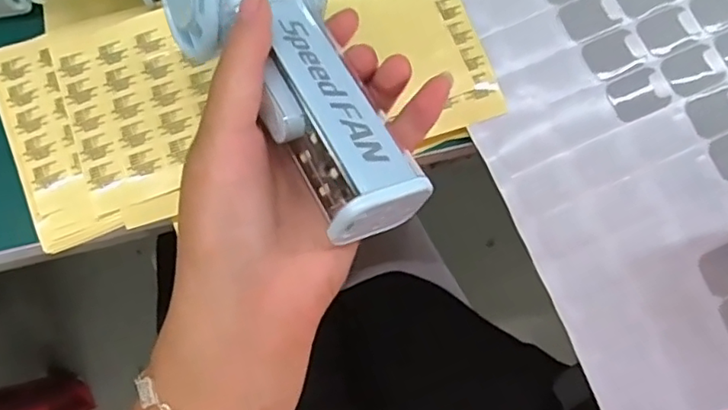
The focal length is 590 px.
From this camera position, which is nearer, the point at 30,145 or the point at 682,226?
the point at 30,145

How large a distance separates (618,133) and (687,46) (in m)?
0.07

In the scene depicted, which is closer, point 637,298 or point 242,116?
point 242,116

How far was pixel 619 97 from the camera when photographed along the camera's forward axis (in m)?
0.35

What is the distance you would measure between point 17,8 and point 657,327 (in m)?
0.40

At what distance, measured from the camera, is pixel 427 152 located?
34.2 centimetres

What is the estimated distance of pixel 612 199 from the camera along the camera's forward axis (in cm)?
33.8

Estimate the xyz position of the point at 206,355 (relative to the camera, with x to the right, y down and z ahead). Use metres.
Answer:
(-0.053, 0.050, 0.193)

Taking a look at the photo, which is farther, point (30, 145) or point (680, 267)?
point (680, 267)

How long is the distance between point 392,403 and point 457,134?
237mm

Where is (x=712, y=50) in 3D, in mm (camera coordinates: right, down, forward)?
(199, -90, 360)

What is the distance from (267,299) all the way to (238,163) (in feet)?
0.16

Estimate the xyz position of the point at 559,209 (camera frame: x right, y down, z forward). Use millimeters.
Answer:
(104, 2, 331)

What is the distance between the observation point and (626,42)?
356 mm

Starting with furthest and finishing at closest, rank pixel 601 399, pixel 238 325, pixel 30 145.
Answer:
pixel 601 399, pixel 30 145, pixel 238 325

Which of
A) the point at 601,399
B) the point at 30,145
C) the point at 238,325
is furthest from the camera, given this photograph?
the point at 601,399

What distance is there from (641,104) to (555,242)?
9.4 centimetres

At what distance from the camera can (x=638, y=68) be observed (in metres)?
0.35

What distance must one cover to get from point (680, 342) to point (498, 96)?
16.3 cm

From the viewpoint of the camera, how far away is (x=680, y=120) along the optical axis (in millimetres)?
349

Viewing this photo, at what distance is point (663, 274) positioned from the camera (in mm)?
340

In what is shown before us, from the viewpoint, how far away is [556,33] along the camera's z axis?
1.157 ft

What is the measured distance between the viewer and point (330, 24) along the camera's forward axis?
10.26 inches
